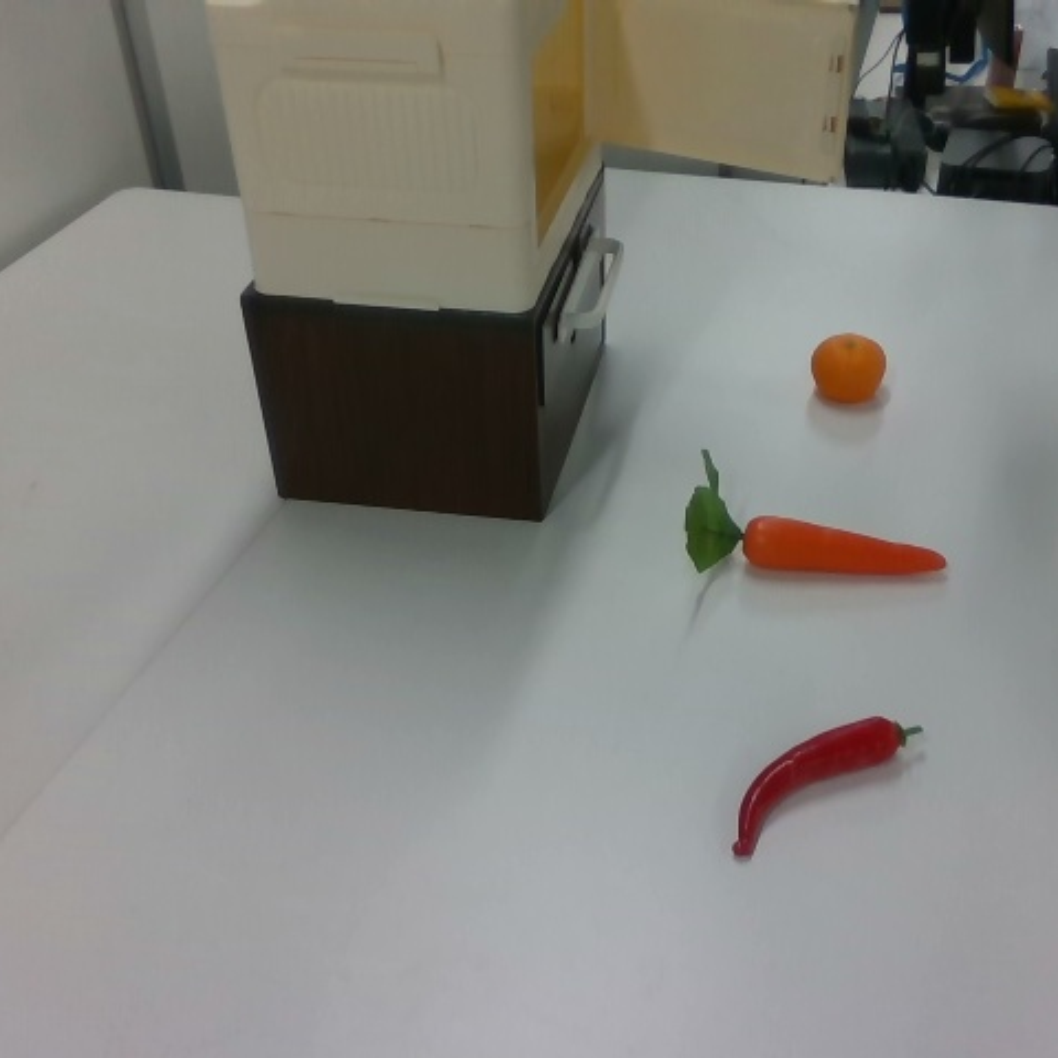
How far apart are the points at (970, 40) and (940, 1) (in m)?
0.13
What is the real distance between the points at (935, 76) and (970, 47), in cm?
10.0
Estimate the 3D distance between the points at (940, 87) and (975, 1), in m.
0.10
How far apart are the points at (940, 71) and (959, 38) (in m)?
0.09
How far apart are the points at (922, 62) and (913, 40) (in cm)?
2.8
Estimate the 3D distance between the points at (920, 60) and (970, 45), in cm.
10.2
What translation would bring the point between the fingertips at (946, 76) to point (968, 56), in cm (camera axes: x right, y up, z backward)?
2.6, 2.6, -2.5
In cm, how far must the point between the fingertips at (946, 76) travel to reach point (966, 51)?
4.5
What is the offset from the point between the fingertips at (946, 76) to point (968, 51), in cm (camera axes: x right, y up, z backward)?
2.6, 2.9, -2.3
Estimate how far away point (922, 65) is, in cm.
109.9
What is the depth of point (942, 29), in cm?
108.2
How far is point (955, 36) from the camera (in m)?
1.17
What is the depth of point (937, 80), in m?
1.10
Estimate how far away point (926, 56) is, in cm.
109.4
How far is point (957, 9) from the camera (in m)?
1.08
